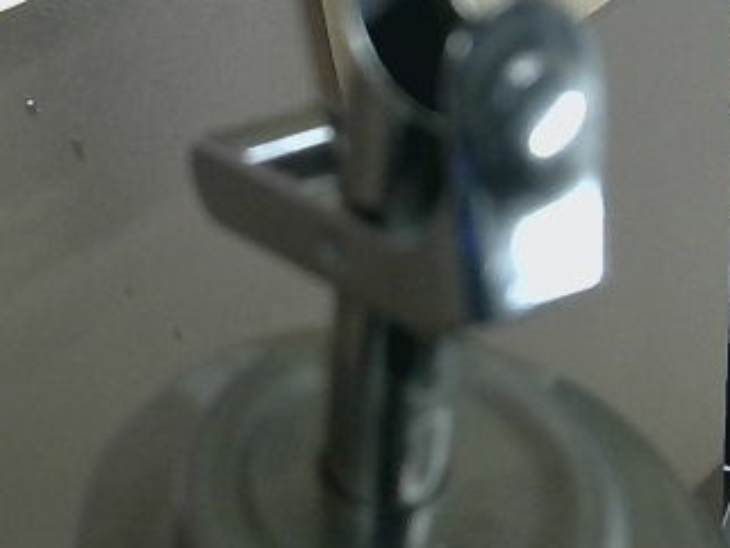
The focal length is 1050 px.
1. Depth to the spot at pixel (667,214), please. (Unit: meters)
0.611 meters.
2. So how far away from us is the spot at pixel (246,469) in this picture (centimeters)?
16.1 centimeters.
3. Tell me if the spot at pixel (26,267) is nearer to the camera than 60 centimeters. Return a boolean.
True
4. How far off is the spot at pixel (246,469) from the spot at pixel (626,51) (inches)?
16.3 inches.
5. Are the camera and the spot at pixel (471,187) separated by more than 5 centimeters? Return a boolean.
True
